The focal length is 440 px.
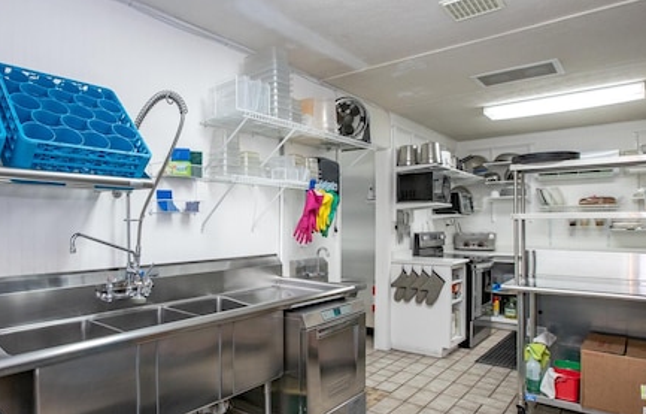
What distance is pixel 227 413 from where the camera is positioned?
8.67 feet

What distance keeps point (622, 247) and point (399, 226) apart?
9.11 feet

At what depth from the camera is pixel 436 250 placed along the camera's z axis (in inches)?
213

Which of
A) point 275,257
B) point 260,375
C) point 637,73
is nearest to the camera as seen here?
point 260,375

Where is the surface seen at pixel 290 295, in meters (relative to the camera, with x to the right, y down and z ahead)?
(-0.22, 0.56, 2.80)

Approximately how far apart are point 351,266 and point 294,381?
275 cm

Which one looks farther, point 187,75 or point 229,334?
point 187,75

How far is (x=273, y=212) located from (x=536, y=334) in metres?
2.15

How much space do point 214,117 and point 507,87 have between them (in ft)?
9.16

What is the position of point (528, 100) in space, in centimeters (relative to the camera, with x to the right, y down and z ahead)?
(197, -101, 466)

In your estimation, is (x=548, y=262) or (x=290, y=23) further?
(x=548, y=262)

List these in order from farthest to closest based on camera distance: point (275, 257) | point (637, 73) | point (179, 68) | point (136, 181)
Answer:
point (637, 73) → point (275, 257) → point (179, 68) → point (136, 181)

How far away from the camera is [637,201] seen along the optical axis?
5.58 metres

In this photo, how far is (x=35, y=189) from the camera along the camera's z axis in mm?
1899

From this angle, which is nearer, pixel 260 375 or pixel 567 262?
pixel 260 375

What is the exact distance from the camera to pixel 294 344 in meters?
2.40

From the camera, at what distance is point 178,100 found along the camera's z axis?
77.0 inches

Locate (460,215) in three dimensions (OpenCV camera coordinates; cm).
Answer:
(179, 13, 618)

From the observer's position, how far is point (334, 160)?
393 cm

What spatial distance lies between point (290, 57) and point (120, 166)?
186 centimetres

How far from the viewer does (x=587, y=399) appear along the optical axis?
9.63 feet

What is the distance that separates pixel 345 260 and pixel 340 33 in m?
2.75

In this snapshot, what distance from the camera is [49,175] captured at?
159 centimetres
